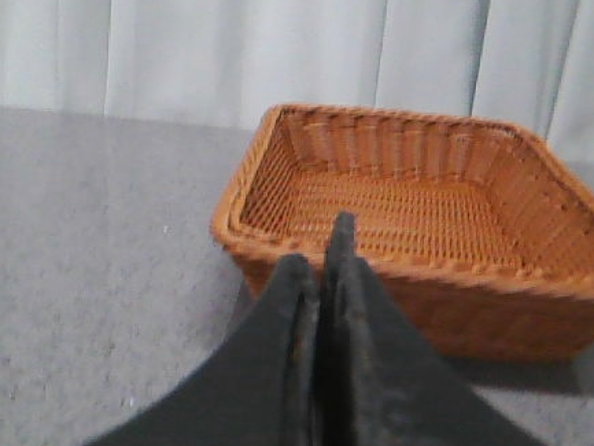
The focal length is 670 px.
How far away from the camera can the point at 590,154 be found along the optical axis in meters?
0.80

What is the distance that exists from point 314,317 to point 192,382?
3.3cm

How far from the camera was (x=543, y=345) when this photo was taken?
0.36 metres

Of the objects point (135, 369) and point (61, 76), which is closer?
point (135, 369)

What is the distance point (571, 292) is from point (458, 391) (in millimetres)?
268

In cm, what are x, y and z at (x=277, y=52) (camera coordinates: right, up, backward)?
(-2.3, 19.8, -77.2)

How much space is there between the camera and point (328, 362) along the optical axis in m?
0.11

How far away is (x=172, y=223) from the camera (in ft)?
1.73

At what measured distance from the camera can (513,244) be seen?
503mm

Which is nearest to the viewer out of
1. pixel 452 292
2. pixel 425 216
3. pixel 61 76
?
pixel 452 292

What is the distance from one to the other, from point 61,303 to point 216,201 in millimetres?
198

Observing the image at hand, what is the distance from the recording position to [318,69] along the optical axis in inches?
30.49

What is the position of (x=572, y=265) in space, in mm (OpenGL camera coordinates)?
(173, -27, -423)

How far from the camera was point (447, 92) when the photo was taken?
778mm

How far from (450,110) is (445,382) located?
2.438 feet

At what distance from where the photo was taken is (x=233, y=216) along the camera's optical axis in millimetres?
362

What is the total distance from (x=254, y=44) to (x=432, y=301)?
509mm

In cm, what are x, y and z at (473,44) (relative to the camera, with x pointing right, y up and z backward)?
(20.5, 20.6, -75.7)

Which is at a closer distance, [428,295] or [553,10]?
[428,295]

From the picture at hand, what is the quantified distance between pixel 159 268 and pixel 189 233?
0.200 feet

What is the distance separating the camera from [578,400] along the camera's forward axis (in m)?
0.35

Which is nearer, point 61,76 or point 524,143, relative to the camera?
point 524,143

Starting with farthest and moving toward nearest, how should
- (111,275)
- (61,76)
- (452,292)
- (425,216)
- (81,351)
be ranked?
(61,76) > (425,216) > (111,275) > (81,351) > (452,292)
